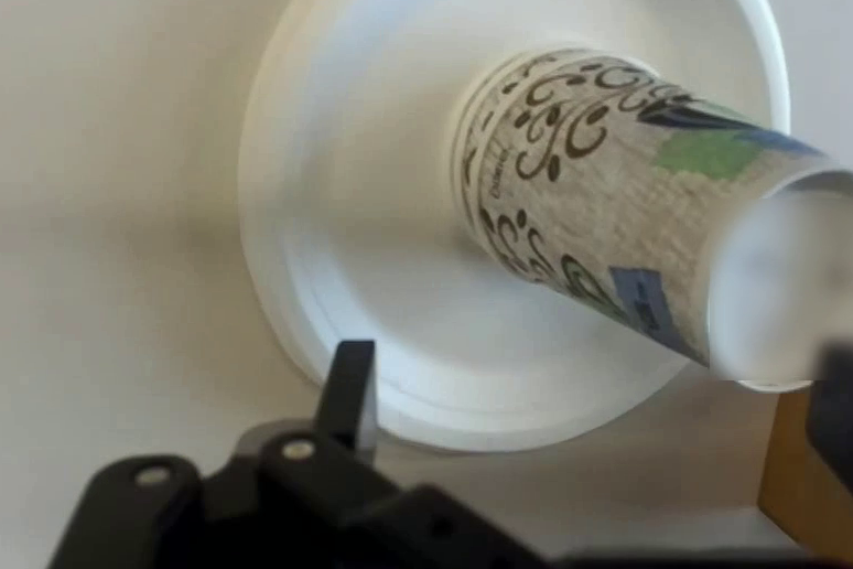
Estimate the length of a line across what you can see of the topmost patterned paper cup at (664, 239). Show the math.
Real size: about 6.5 cm
Opposite edges: (624, 324), (726, 110)
Size in the image = sqrt((726 - 624)^2 + (324 - 110)^2) = 237 px
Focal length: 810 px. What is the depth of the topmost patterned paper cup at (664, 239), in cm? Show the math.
Distance = focal length * real size / size in the image = 810 * 6.5 / 237 = 22.2 cm
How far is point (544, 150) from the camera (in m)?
0.250
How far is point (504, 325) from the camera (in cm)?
34.0
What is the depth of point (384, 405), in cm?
31.6
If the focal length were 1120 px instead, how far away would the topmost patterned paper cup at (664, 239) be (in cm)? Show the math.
Distance = focal length * real size / size in the image = 1120 * 6.5 / 237 = 30.7 cm
